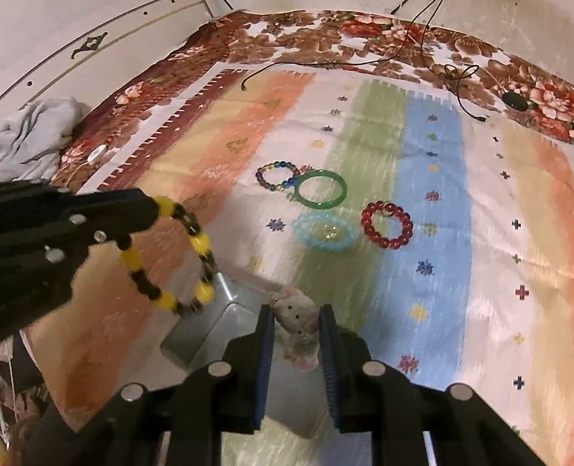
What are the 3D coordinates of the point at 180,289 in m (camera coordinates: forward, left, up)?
(0.311, 0.122, -0.064)

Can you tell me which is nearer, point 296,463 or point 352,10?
point 296,463

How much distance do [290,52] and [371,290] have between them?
719mm

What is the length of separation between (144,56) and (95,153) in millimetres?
535

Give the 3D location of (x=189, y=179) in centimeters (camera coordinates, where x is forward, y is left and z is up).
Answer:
(43.1, 15.4, 8.5)

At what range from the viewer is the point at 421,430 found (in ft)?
0.162

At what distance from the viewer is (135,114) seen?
595 mm

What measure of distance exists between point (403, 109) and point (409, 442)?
0.584m

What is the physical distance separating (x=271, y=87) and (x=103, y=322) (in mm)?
565

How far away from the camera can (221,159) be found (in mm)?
452

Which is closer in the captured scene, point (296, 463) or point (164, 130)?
point (296, 463)

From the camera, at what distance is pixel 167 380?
0.810 ft

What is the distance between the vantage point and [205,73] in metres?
0.687

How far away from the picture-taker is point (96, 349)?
267mm

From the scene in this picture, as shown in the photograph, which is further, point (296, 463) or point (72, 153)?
point (72, 153)

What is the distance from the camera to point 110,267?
0.334 metres

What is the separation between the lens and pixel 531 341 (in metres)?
0.228

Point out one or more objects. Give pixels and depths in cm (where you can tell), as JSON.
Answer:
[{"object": "crumpled grey cloth", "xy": [32, 134]}, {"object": "grey metal box", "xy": [204, 331], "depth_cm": 26.9}, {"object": "pale pink bead bracelet", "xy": [298, 317]}]
